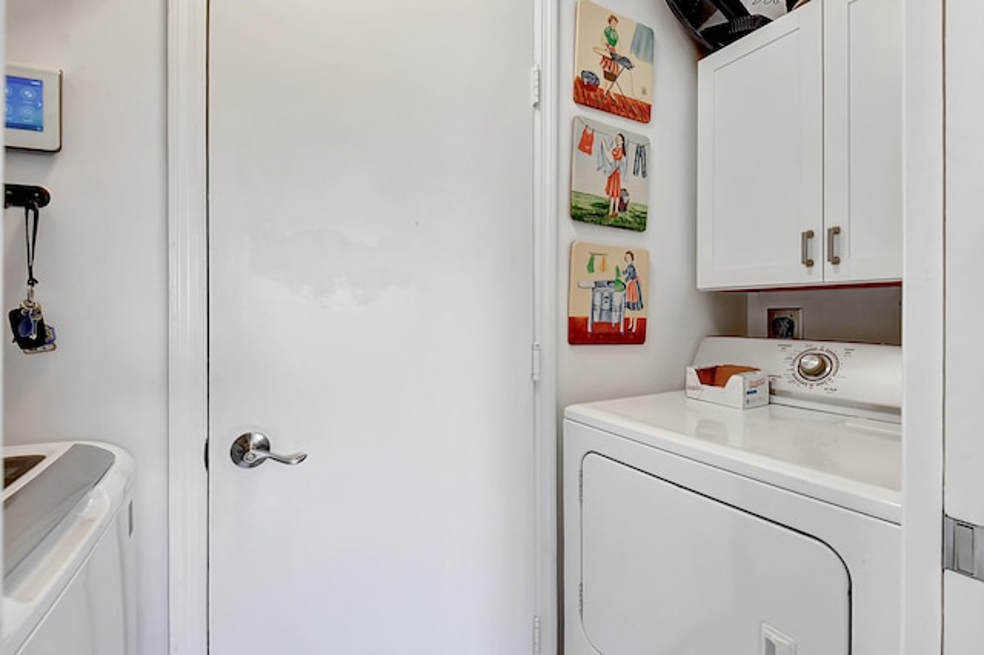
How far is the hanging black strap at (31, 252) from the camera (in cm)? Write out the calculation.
Edge pixels: (32, 206), (32, 288)
Real size ≈ 16.3 cm
Apparent size = 288 - 206 = 82 px
Focal length ≈ 470 px
Distance = focal length · real size / apparent size = 470 · 16.3 / 82 = 93.4 cm
